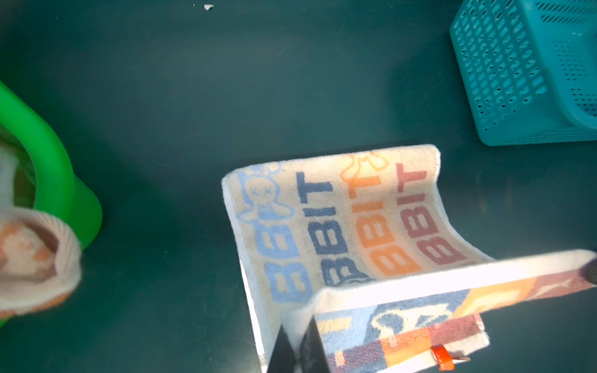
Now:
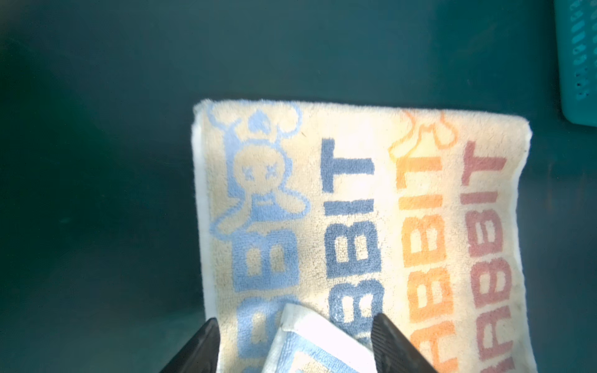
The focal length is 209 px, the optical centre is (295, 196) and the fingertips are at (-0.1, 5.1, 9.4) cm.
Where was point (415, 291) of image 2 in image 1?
[379, 260]
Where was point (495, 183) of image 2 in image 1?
[422, 188]
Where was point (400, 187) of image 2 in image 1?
[352, 198]
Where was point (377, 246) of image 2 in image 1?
[342, 235]
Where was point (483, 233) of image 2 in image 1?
[417, 222]
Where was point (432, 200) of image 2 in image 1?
[375, 204]
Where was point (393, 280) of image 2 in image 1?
[358, 256]
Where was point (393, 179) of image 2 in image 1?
[346, 193]
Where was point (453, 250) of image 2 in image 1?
[397, 234]
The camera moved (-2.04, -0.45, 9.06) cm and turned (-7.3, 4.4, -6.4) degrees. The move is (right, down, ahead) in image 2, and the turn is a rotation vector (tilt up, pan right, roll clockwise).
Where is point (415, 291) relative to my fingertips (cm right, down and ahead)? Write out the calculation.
Match in image 1: (379, 260)
Lens distortion: small
Without the rotation = (379, 260) rotated by (7.3, -4.4, 6.4) degrees = (353, 238)
Parallax in x = 353 - 415 = -62 px
Pixels from centre = 353 - 295 = 58 px
Depth = (focal length * move right - pixels from centre * move ahead) / parallax = (209 * (-2.04) - 58 * 9.06) / (-62) = (-426.36 - 525.48) / (-62) = -951.84 / (-62) = 15.4 cm
Right of the camera: about 8.9 cm
Down from the camera: about 6.5 cm
Offset = (right, down, depth) - fingertips = (8.9, 6.5, 15.4) - (-0.1, 5.1, 9.4) = (9.0, 1.4, 6.0) cm
If I closed now, would that point be between the fingertips? no
